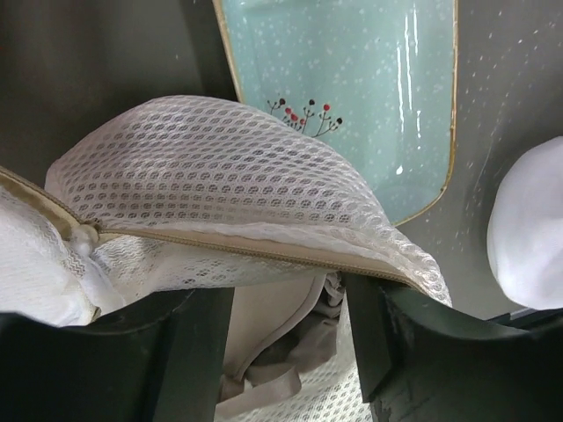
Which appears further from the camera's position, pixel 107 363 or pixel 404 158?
pixel 404 158

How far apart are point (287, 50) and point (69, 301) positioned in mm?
155

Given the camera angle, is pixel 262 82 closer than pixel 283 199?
No

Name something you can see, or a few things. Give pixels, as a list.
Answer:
- taupe bra (268,347)

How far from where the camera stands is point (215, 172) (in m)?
0.12

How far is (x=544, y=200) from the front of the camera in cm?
25.3

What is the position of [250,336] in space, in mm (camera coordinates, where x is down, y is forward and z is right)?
(57, 156, -16)

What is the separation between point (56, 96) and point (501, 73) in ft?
0.96

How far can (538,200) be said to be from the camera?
0.26m

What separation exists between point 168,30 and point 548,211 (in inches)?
10.96

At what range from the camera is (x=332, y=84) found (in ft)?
0.66

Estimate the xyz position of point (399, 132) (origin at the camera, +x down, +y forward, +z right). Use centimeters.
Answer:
(-5.3, 22.8, 7.6)

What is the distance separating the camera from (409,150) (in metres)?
0.23

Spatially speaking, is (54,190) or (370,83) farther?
(370,83)

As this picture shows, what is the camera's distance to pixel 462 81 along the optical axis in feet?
0.81

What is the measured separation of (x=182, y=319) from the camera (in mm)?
82

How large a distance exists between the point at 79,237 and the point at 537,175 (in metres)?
0.30

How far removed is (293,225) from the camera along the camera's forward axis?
108mm
